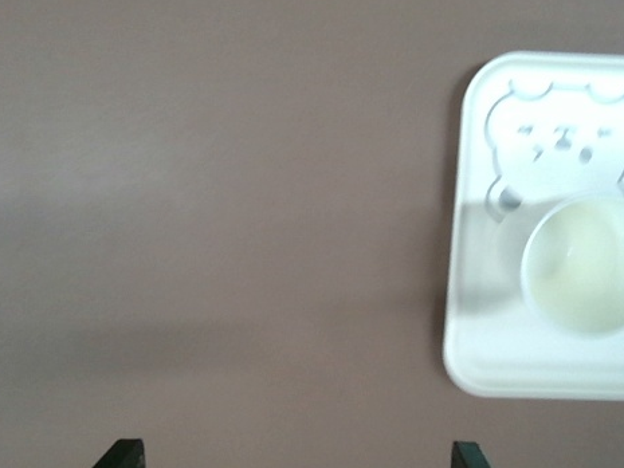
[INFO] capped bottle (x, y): not in this picture
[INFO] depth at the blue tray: no blue tray in this image
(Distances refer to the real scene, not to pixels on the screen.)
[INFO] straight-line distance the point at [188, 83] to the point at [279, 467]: 27.2 cm
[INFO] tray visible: Y
